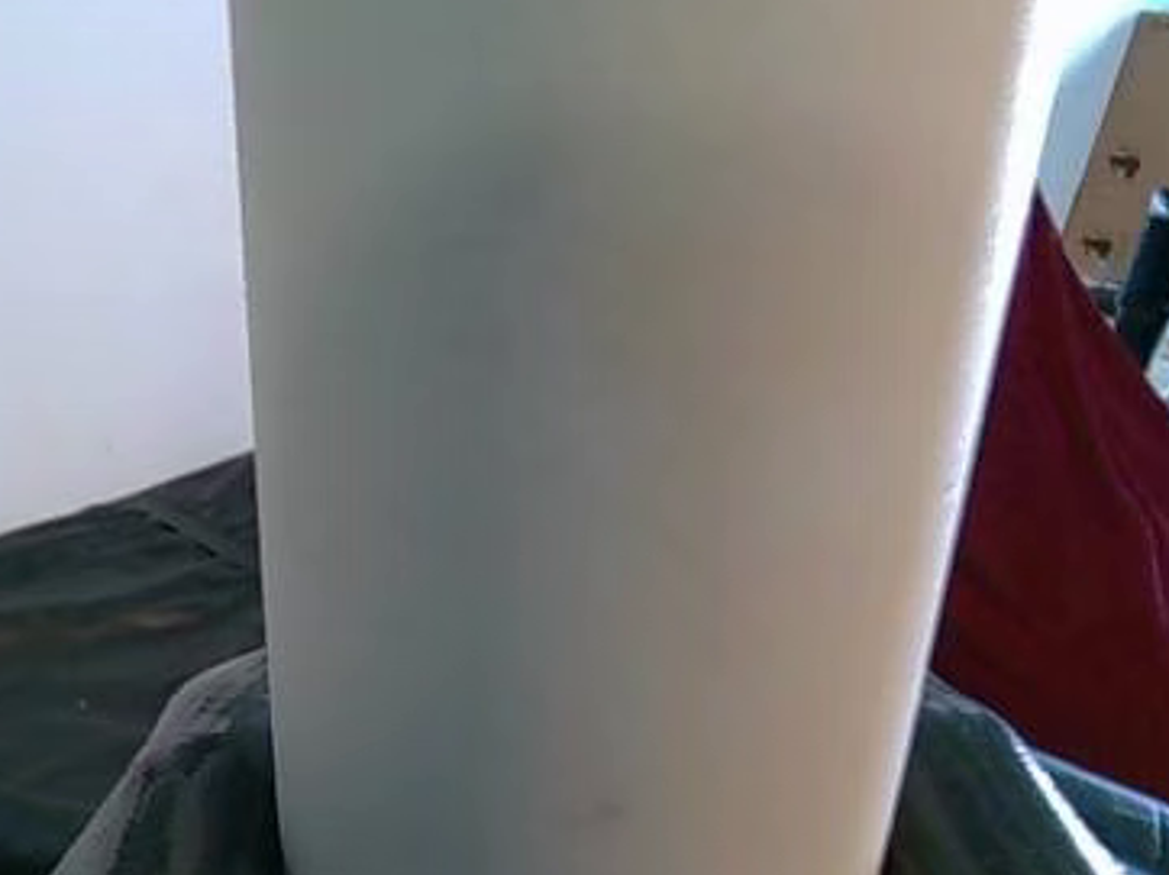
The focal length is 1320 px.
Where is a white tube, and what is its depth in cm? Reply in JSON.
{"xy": [644, 166], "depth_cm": 5.3}
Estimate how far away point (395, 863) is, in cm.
6.4
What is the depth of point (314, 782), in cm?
6.6
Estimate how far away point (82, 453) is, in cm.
78.1
